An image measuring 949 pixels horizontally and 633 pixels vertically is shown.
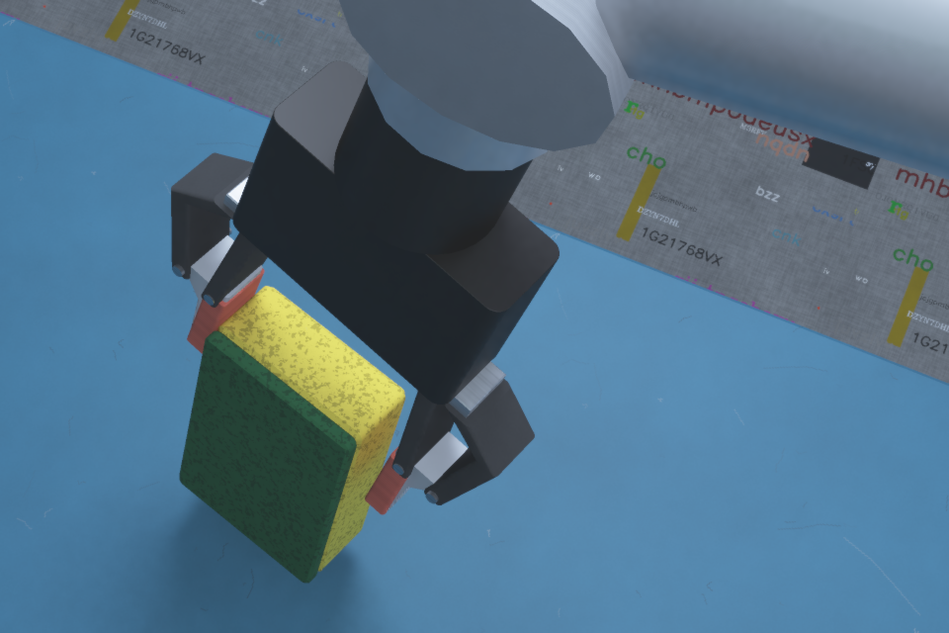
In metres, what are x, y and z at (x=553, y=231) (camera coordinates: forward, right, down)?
(0.941, 0.033, -0.036)

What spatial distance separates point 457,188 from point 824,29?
162 mm

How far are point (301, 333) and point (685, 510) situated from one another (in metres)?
0.189

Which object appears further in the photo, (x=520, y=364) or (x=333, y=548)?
(x=520, y=364)

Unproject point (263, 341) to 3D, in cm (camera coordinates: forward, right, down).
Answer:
(78.7, -7.4, 0.9)

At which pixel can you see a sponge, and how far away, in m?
(288, 432), 0.788 m

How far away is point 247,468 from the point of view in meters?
0.823

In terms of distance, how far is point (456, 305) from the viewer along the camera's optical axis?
0.675 metres

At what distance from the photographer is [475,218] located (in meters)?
0.654

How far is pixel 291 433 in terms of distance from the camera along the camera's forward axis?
0.787m

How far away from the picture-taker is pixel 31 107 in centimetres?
96.1

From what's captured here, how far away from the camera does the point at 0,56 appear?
97.1 centimetres

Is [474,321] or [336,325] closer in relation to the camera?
[474,321]

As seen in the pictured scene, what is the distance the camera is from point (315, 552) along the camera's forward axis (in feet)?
2.724

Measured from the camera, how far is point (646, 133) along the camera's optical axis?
76.88 inches

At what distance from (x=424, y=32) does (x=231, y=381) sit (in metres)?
0.256

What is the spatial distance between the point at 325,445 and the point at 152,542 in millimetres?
136

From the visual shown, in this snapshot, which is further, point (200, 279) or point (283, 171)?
point (200, 279)
